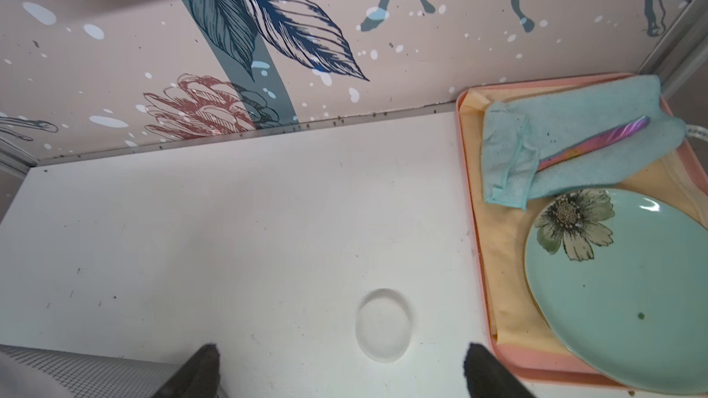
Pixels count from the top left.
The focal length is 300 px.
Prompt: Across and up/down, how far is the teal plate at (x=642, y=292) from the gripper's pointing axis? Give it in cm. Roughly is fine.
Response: 32cm to the right and 15cm down

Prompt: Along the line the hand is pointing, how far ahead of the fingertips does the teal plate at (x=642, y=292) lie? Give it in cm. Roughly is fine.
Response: Around 18cm

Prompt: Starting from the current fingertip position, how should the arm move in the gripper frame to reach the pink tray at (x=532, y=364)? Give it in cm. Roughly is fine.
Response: 20cm to the right, 21cm down and 15cm forward

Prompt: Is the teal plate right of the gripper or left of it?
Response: Right

